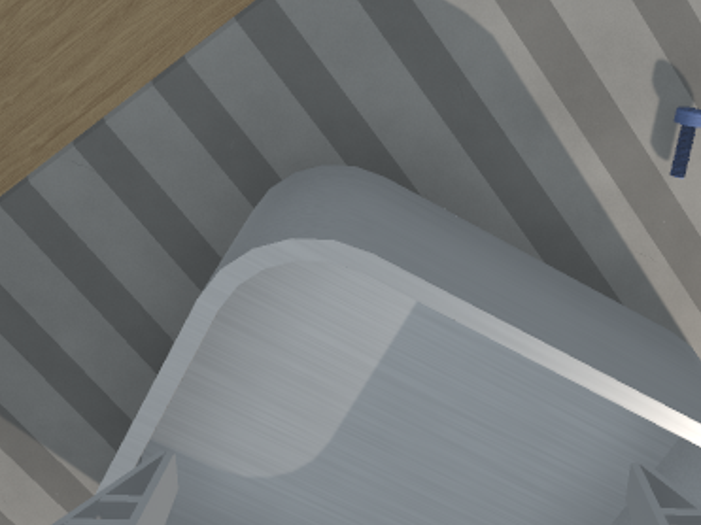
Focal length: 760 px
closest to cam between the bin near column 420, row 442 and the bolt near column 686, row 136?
bolt

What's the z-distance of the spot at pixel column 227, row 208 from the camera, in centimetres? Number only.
30.6

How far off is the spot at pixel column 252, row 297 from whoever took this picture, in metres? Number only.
0.317

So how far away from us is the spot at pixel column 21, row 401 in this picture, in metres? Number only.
0.348

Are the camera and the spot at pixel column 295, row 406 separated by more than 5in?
Yes

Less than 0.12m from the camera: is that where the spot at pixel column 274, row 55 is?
No

